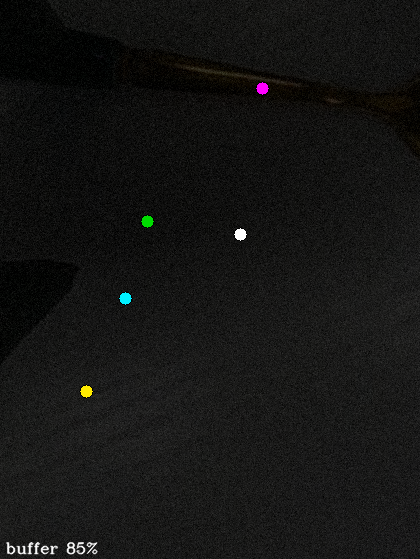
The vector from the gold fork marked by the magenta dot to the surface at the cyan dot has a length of 49 mm.
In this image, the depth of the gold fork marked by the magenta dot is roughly 147 mm.
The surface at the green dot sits 156 mm from the camera.
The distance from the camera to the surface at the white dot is 153 mm.
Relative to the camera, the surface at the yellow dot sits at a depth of 161 mm.
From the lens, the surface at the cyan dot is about 158 mm away.
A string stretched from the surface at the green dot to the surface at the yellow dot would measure 37 mm.
